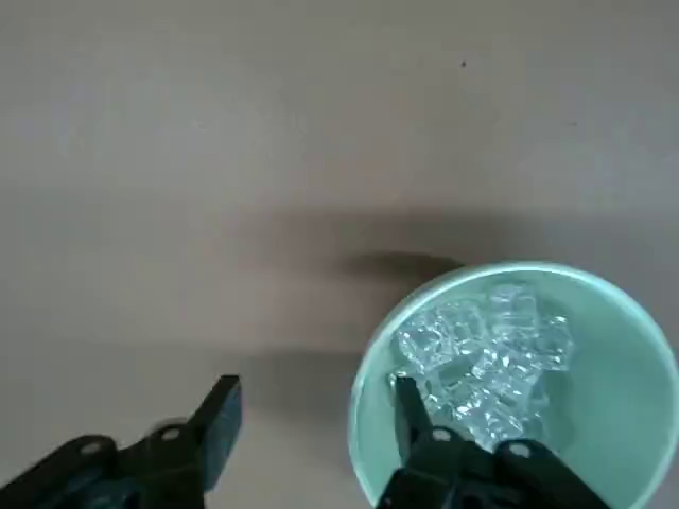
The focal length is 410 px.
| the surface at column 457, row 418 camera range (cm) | 17.1 |
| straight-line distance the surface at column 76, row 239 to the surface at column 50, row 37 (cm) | 8.6 |
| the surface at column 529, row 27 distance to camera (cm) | 17.5 |
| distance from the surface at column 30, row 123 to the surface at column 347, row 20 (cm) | 14.5 |
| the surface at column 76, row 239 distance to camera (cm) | 18.7 |
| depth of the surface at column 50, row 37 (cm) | 17.3 |
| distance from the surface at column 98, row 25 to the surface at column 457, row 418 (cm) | 22.4 |
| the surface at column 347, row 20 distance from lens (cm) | 17.4 |
